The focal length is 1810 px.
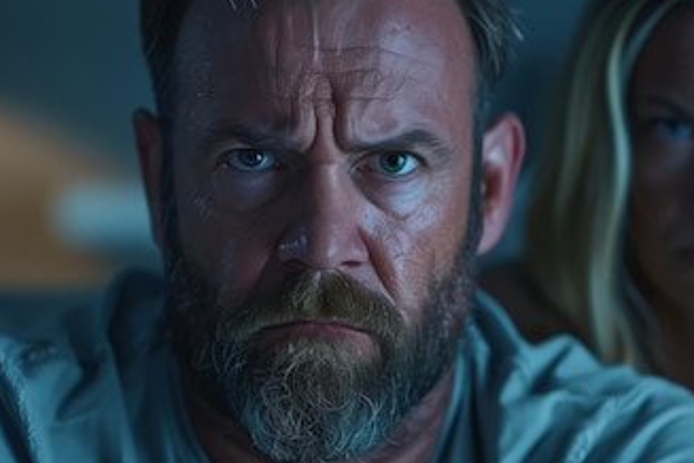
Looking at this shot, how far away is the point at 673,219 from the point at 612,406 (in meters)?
0.32

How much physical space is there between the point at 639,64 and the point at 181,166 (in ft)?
1.68

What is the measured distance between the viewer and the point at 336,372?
4.06 ft

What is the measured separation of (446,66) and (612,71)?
1.20ft

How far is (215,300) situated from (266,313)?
5cm

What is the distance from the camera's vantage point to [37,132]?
127 inches

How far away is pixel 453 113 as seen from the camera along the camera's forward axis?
4.28 ft

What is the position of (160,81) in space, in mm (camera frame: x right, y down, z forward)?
(-140, -113, 1374)

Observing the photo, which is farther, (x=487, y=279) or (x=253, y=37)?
(x=487, y=279)

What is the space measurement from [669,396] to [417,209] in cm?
26

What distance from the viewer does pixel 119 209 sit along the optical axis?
3034 mm

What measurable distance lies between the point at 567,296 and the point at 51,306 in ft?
2.16

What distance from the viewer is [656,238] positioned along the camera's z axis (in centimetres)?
163

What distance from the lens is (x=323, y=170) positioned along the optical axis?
125 cm

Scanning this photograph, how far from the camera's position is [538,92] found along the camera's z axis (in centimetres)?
306

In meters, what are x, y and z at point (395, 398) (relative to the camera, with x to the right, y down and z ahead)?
(0.03, 0.12, 1.27)

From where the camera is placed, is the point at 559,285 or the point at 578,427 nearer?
the point at 578,427

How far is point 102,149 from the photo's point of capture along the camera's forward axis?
3.23 m

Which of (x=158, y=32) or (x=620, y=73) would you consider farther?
(x=620, y=73)

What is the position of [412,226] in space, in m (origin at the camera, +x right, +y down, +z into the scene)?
(0.05, 0.00, 1.27)

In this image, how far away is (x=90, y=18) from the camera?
3192 mm
